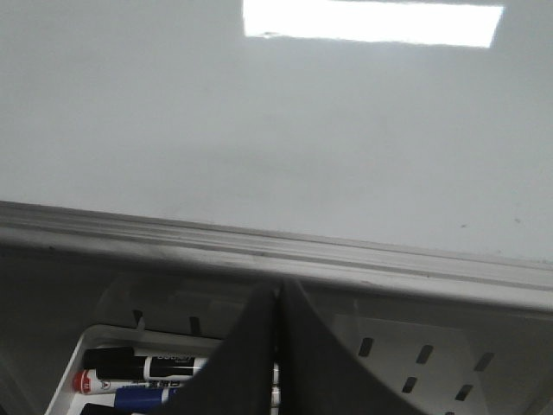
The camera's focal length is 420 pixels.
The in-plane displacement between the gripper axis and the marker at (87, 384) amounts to 12.7 cm to the left and 14.4 cm down.
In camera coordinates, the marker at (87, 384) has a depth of 28.4 cm.
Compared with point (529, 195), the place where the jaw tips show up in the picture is lower.
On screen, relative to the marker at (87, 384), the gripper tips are higher.
